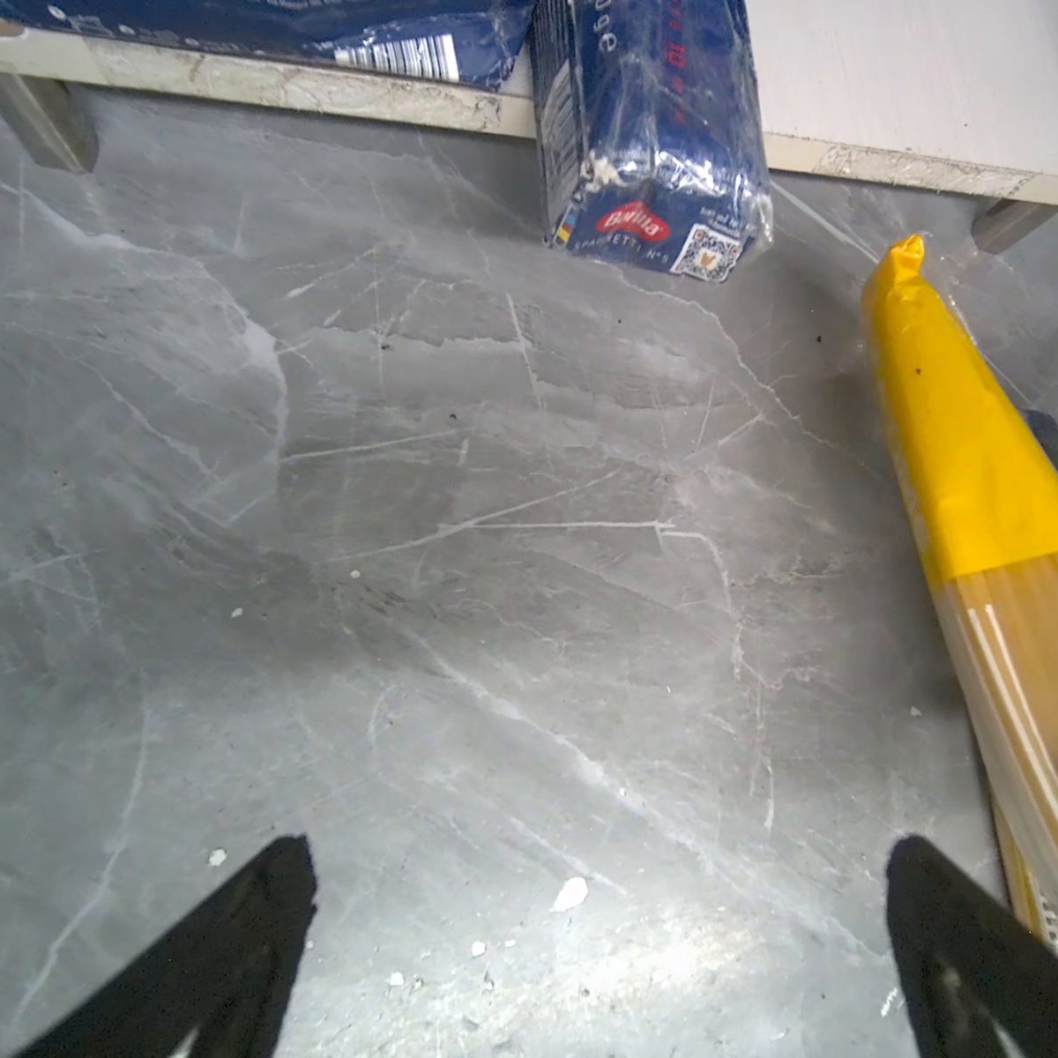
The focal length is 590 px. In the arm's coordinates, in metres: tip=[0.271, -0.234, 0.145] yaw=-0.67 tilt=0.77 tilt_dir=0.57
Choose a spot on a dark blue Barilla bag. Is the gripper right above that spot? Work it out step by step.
Dark blue Barilla bag: at (648, 155)
Spot straight below the gripper: (488, 778)
Offset right in the picture: about 0.022 m
Offset up in the picture: about 0.162 m
Picture right, in the arm's axes = (cos(yaw), sin(yaw)) = (cos(-0.67), sin(-0.67)) = (0.784, -0.621)
Picture up, in the arm's axes = (-sin(yaw), cos(yaw)) = (0.621, 0.784)
Move = offset right * picture right + offset up * picture up = 0.022 * (0.784, -0.621) + 0.162 * (0.621, 0.784) = (0.118, 0.113) m
Goal = tip + move = (0.271, -0.234) + (0.118, 0.113) = (0.389, -0.121) m
Length of the move = sqrt(0.118^2 + 0.113^2) = 0.163 m
Lined up (within 0.02 m)? 0.163 >= 0.02, so no
